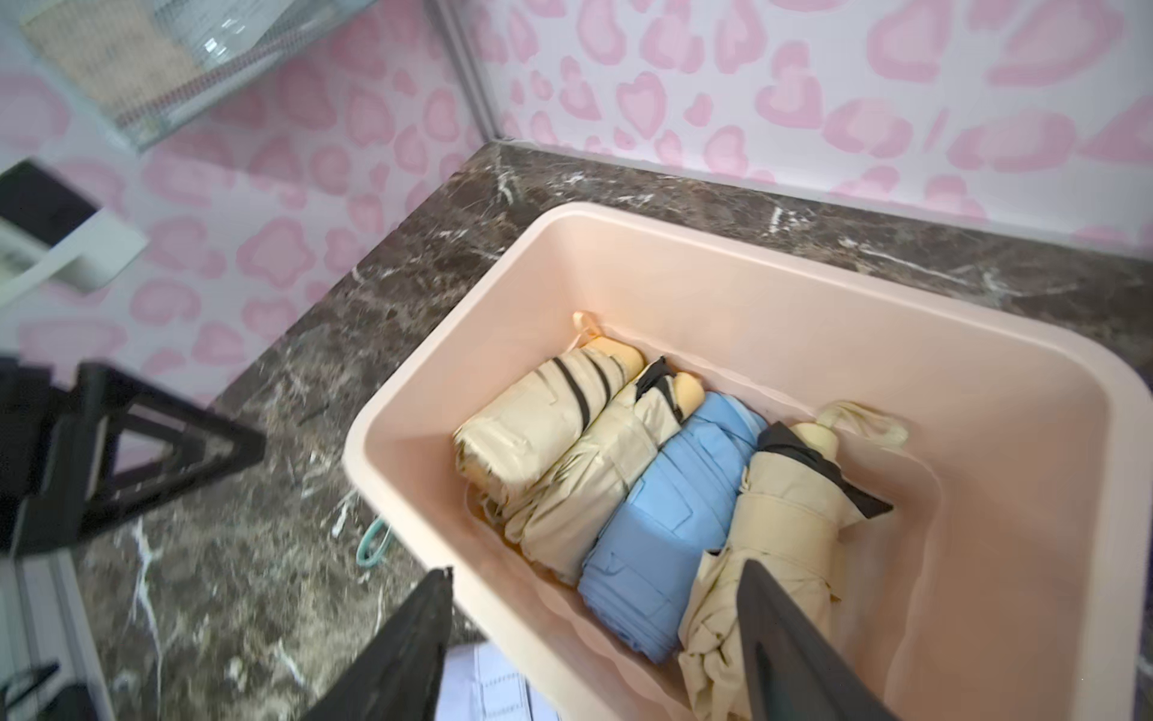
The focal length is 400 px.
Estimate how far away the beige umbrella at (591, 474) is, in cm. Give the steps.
True size ≈ 15.4 cm
Endpoints: (531, 560), (667, 366)
Size in the image = √((667 - 531)² + (560 - 366)²) = 237 px
Distance = focal length · true size / size in the image = 400 · 15.4 / 237 = 26.0 cm
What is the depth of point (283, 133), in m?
0.494
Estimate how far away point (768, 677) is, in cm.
8.0
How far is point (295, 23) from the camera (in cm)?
38.2
